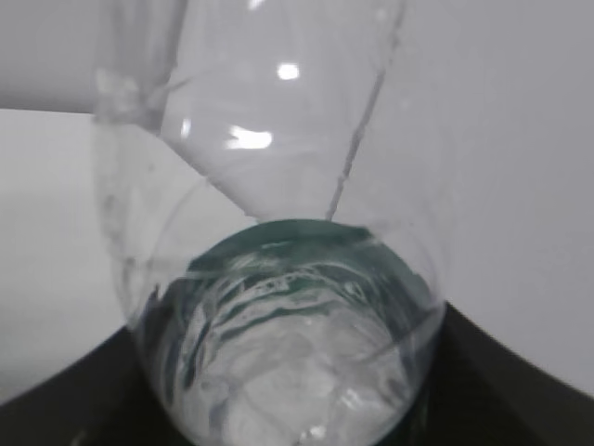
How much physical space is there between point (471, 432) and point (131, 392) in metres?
0.052

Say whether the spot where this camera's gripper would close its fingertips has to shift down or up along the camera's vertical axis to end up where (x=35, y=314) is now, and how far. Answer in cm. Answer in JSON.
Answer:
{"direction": "down", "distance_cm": 4.7}

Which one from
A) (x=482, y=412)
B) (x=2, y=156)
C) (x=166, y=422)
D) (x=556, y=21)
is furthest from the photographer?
(x=2, y=156)

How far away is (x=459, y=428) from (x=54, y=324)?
297 mm

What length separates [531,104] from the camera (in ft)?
1.016

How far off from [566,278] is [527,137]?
98 millimetres

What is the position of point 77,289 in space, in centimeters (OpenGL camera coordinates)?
(-16.3, -6.1, -33.8)

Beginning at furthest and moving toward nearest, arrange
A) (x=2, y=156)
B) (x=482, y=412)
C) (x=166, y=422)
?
(x=2, y=156), (x=166, y=422), (x=482, y=412)

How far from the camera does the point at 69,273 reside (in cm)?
35.1

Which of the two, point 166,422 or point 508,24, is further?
point 508,24

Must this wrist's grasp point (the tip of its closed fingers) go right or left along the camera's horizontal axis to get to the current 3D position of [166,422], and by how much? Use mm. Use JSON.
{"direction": "left", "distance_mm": 25}

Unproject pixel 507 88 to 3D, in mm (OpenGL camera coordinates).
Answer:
(143, 80, -314)

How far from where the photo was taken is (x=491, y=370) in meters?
0.076

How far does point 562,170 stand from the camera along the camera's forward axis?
30.5 centimetres

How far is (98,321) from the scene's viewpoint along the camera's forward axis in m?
0.315

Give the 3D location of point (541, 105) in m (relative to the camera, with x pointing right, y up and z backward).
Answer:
(0.162, 0.067, -0.307)

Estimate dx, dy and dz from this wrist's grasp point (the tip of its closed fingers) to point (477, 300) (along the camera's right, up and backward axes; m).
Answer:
(0.136, -0.046, -0.225)

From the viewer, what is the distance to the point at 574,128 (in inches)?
11.79

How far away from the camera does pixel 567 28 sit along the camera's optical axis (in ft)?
0.963

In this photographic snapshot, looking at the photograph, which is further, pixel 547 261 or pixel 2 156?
pixel 2 156

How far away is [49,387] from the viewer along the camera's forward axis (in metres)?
0.072

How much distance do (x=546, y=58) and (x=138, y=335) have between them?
313 millimetres

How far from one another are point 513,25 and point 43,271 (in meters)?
0.375

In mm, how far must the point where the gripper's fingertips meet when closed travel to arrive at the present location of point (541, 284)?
260

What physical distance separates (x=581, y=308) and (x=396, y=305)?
25.8cm

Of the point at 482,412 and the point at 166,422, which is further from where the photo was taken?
the point at 166,422

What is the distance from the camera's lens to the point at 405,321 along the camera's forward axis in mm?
103
